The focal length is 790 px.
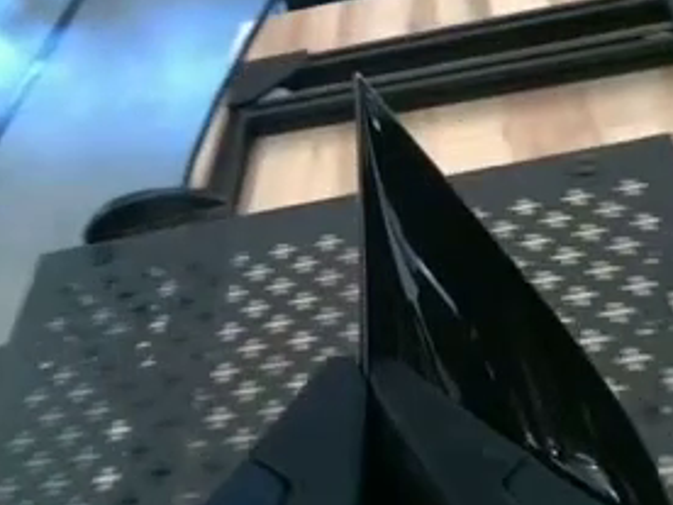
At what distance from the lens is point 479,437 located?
0.263 ft

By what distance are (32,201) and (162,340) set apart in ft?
7.005

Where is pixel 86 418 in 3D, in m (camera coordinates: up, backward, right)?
(-0.050, -0.232, -0.075)

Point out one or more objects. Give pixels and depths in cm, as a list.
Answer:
- glossy black mini plate [486,342]: 12.3 cm

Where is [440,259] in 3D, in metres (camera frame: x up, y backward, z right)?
(-0.001, -0.119, 0.015)

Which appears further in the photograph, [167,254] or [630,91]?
[630,91]

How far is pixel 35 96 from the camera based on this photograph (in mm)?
2696

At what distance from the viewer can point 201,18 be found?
2794 millimetres

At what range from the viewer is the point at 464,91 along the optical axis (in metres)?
0.565

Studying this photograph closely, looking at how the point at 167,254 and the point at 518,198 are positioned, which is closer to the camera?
the point at 518,198

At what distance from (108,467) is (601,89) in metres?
0.434

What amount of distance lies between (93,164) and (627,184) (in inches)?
86.49

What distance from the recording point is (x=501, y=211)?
0.252 meters

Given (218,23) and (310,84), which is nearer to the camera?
(310,84)

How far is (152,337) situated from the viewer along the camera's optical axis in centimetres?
25.0

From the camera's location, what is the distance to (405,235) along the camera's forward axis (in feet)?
0.379

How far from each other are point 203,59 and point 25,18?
1156 mm

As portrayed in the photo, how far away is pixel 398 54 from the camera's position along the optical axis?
0.608m
